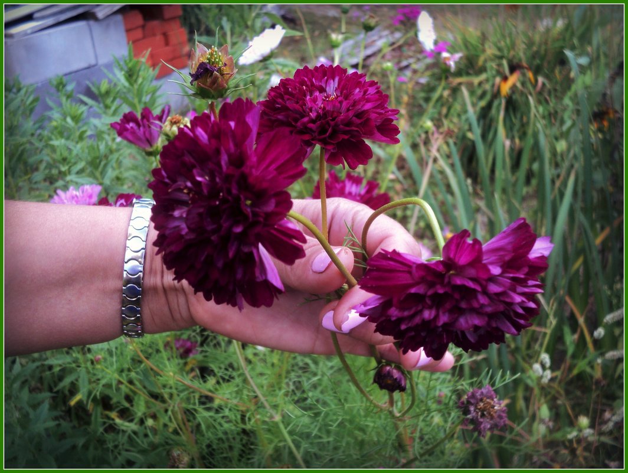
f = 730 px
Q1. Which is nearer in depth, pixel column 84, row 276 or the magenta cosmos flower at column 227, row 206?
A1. It looks like the magenta cosmos flower at column 227, row 206 is nearer.

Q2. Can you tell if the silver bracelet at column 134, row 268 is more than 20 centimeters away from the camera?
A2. yes

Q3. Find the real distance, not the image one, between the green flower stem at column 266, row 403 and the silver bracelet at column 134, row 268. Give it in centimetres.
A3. ~9.3 centimeters

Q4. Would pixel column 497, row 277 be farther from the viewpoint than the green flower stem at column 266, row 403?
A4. no

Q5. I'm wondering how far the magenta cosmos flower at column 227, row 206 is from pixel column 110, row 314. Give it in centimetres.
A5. It's about 13.8 centimeters.

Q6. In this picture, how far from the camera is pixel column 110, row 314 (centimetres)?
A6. Around 34.9 centimeters.

